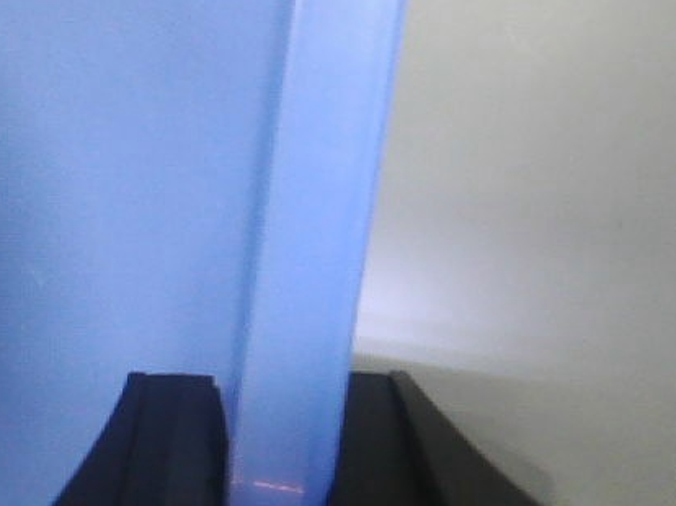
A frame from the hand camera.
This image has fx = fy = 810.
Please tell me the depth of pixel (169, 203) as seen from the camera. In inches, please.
It's roughly 7.0 inches from the lens.

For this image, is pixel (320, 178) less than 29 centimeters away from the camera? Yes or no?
yes

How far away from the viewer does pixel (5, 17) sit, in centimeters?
Estimated at 16.5 centimeters.

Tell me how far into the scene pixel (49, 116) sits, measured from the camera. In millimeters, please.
Somewhere near 171 millimeters.

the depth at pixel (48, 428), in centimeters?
18.5 centimeters, roughly.

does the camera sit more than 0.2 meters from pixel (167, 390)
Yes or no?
no

